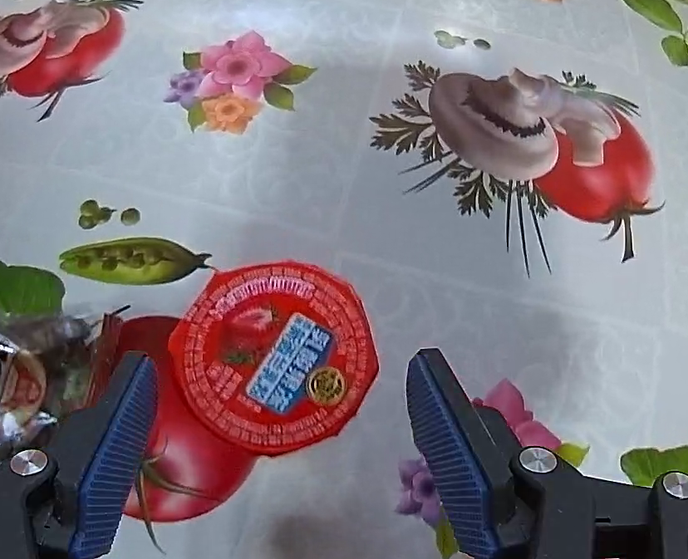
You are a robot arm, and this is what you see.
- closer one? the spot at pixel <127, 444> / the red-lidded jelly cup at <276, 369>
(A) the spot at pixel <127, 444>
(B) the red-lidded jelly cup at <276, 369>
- (A) the spot at pixel <127, 444>
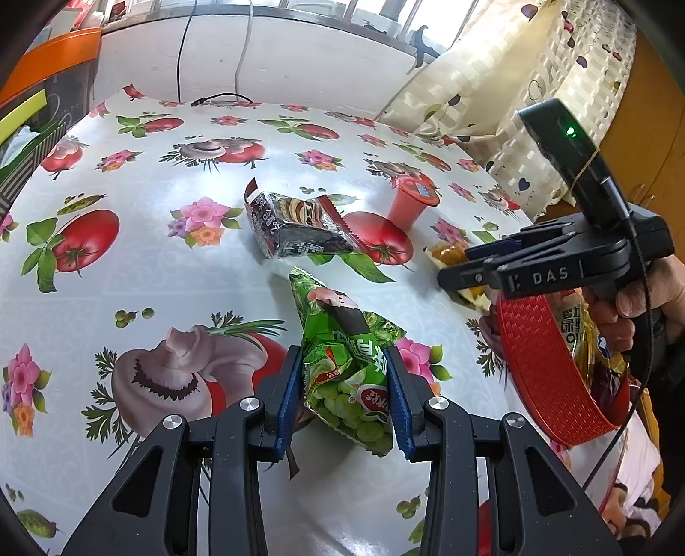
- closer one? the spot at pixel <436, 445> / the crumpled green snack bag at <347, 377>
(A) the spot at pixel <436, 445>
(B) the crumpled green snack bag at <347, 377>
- (A) the spot at pixel <436, 445>
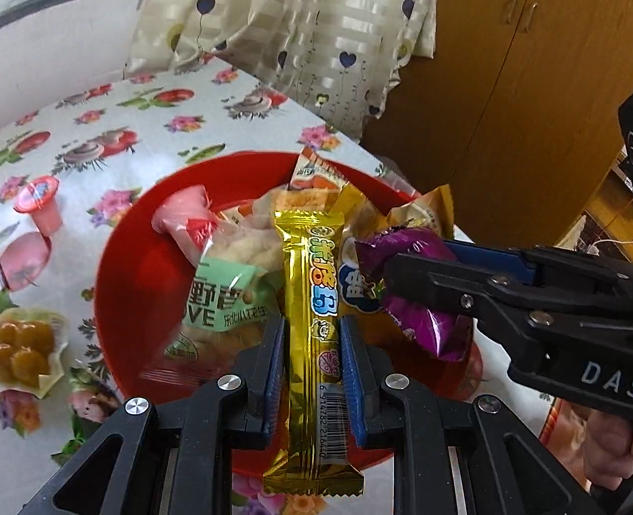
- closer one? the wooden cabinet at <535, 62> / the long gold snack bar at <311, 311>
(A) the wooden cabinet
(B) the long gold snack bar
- (B) the long gold snack bar
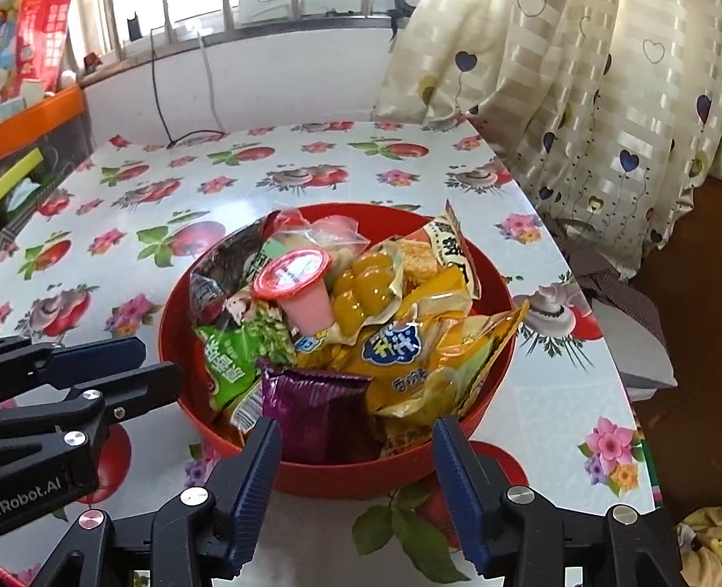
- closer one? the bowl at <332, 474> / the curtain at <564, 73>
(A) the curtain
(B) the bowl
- (B) the bowl
